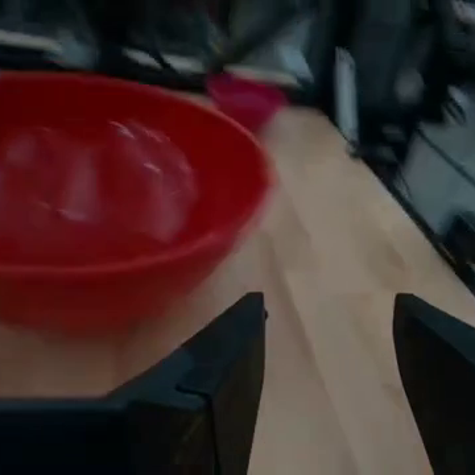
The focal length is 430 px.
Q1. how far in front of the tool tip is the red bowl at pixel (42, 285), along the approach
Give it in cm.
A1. 8.6 cm.

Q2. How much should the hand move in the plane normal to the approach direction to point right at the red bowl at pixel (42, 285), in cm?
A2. The gripper should go 13.3 cm left and 3.3 cm down.

